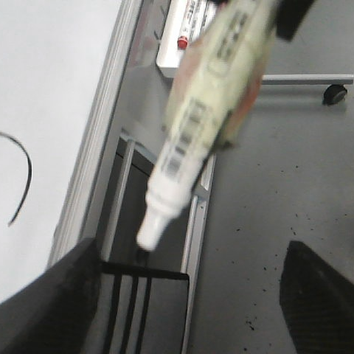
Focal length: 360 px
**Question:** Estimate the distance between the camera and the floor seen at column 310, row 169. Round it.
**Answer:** 104 cm

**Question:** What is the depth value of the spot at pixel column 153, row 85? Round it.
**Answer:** 47 cm

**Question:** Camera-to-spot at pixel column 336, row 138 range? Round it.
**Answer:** 104 cm

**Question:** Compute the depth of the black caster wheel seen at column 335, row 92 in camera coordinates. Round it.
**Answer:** 106 cm

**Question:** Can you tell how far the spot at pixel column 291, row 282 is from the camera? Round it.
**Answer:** 11 cm

